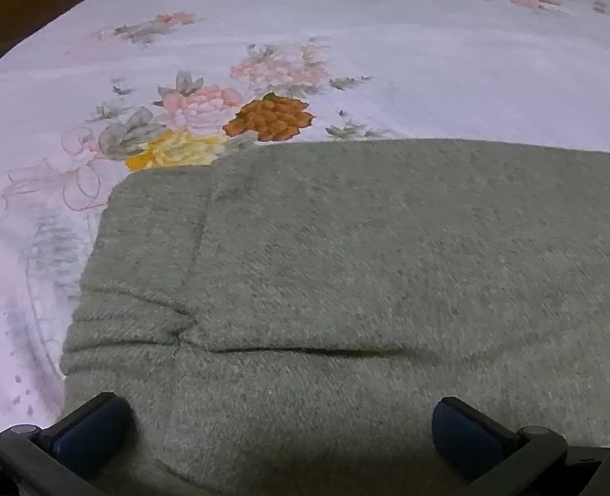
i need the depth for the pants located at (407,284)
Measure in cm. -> 17.1 centimetres
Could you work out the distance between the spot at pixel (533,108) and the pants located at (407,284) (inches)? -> 8.4 inches
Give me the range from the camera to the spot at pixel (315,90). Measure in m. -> 0.331 metres
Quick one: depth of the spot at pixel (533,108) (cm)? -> 29.8 centimetres
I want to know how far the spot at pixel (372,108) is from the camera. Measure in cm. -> 30.4 centimetres
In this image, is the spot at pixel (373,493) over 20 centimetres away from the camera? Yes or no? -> no
